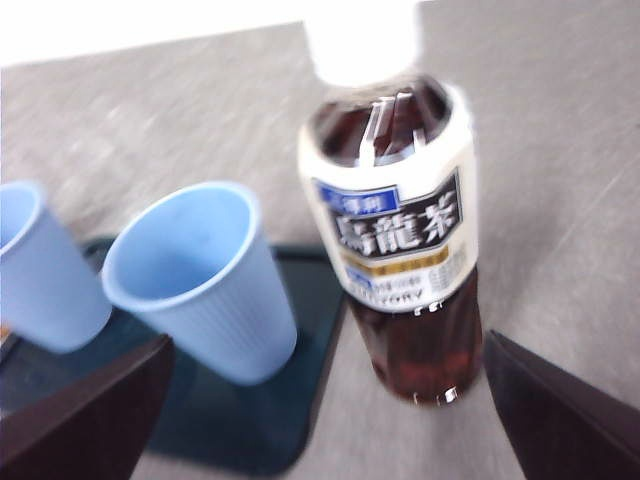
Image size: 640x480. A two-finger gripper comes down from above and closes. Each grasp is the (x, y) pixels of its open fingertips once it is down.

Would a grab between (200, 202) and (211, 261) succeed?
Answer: Yes

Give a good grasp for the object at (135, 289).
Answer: [[127, 321], [284, 240]]

